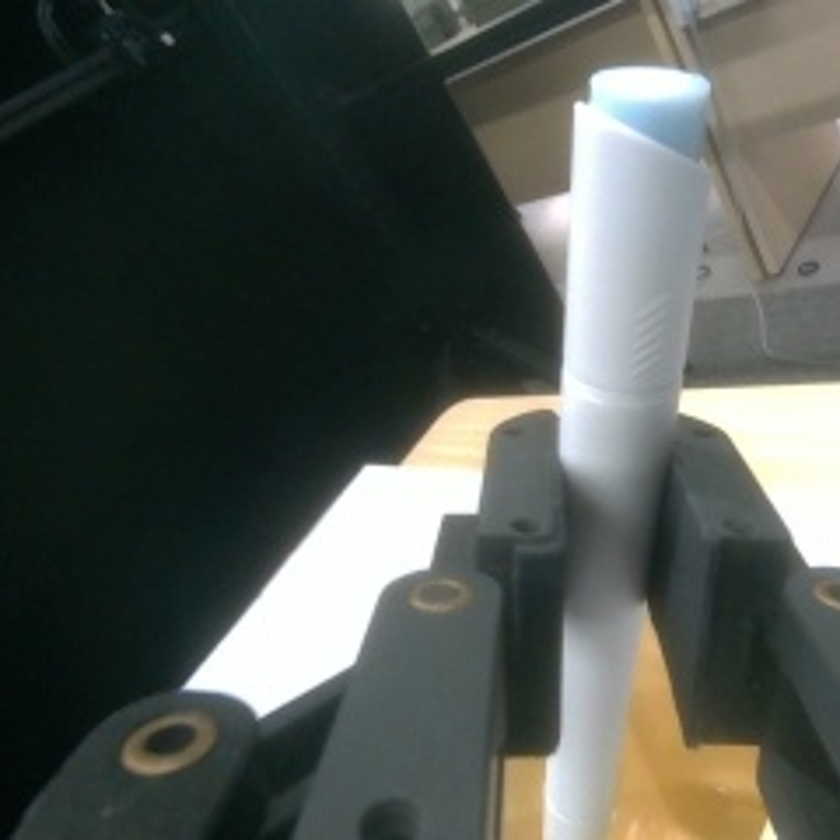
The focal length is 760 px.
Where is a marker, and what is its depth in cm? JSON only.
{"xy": [631, 383], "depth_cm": 8.3}
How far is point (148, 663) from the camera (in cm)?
117.8
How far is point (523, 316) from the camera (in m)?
1.520
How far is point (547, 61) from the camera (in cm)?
165.6
